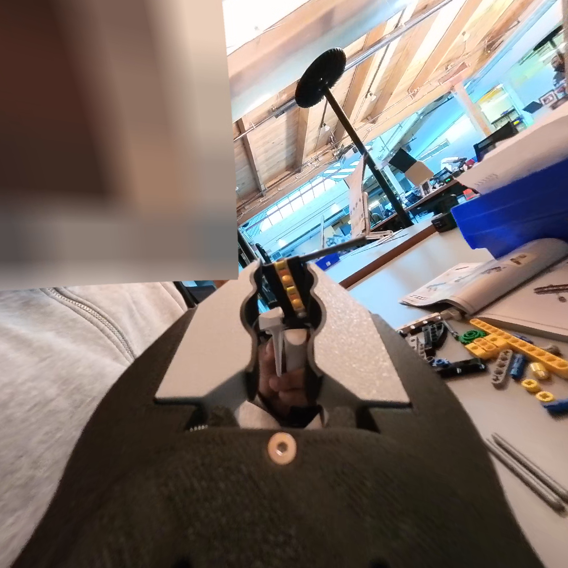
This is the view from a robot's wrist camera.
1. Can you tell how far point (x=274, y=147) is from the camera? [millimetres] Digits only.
4856
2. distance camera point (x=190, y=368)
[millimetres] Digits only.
71
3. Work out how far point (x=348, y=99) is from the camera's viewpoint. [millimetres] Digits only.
4562
